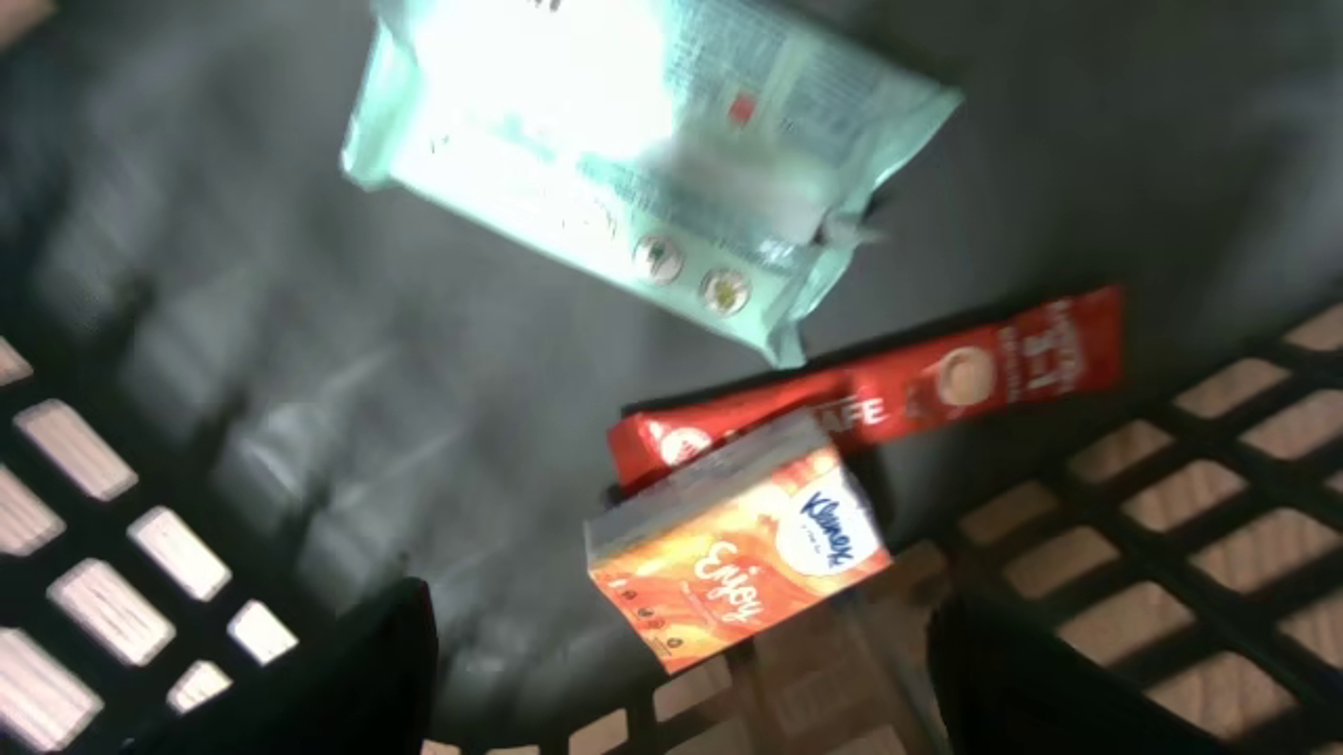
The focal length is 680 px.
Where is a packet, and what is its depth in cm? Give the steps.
Pixel: (1037, 357)
Edges: (615, 460), (1120, 334)
Span in the image = √((1120 − 615)² + (460 − 334)²) = 520 px
Real span ≈ 15.9 cm
Depth = focal length × real span ÷ span in the image = 680 × 15.9 ÷ 520 = 20.8 cm
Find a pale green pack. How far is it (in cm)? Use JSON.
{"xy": [668, 137], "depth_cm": 16.9}
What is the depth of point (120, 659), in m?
0.155
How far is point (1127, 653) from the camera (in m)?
0.156
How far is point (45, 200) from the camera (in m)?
0.174
